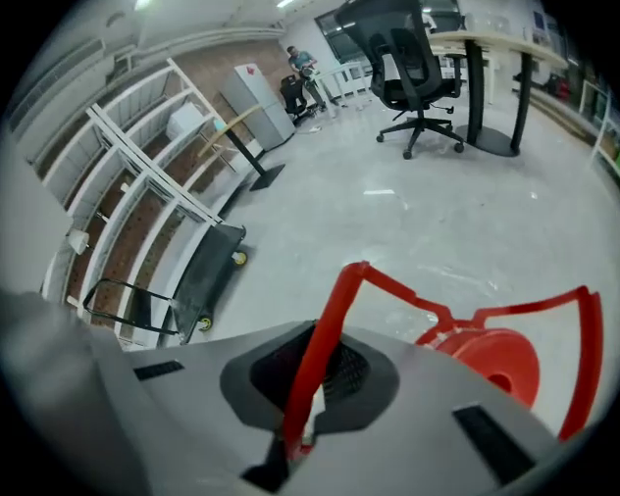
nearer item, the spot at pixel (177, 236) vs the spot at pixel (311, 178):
the spot at pixel (311, 178)
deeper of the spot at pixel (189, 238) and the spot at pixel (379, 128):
the spot at pixel (189, 238)
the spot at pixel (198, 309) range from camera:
0.77 metres
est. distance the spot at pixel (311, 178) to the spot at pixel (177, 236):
2.01 metres
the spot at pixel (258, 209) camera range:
1.42 metres
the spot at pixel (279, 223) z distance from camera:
1.11 metres
